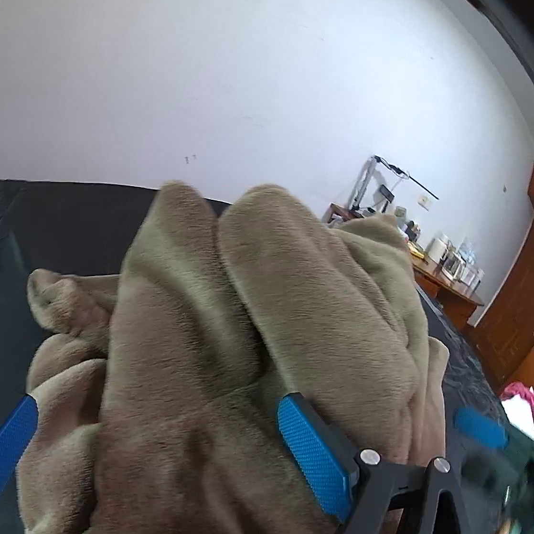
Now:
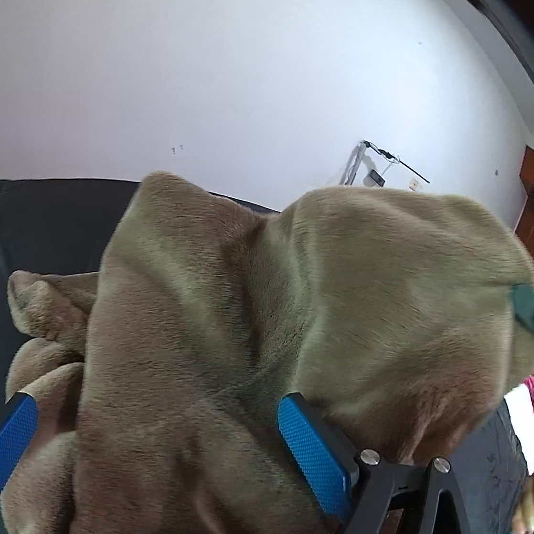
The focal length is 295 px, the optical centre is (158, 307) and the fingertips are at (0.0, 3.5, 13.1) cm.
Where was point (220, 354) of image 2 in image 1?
[233, 358]
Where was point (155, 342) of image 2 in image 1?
[176, 341]
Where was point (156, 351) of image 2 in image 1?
[177, 350]
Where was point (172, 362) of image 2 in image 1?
[191, 361]
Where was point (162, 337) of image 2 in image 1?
[182, 337]
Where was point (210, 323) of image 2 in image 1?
[224, 329]
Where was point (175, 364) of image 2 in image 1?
[194, 363]
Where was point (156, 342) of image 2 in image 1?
[177, 341]
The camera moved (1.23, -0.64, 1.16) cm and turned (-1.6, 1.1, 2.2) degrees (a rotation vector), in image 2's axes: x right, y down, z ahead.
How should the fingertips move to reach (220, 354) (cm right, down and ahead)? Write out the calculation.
Same point in image 1: (233, 358)
Lens distortion: too large to triangulate
Estimated depth ≈ 13.2 cm
Right of the camera ≈ 2.9 cm
Down from the camera ≈ 2.2 cm
Offset = (right, down, depth) - fingertips = (2.9, 2.2, 13.2) - (0.0, 3.5, 13.1) = (2.9, -1.3, 0.1) cm
Between the fingers? maybe
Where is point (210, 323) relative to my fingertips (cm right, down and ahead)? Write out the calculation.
Same point in image 1: (224, 329)
Lens distortion: too large to triangulate
Estimated depth ≈ 13.5 cm
Right of the camera = (x - centre x) × depth / focal length = (210 - 158) × 13.5 / 295 = 2.4 cm
Down from the camera = (y - centre y) × depth / focal length = (323 - 307) × 13.5 / 295 = 0.7 cm
Offset = (right, down, depth) - fingertips = (2.4, 0.7, 13.5) - (0.0, 3.5, 13.1) = (2.4, -2.8, 0.4) cm
Between the fingers? no
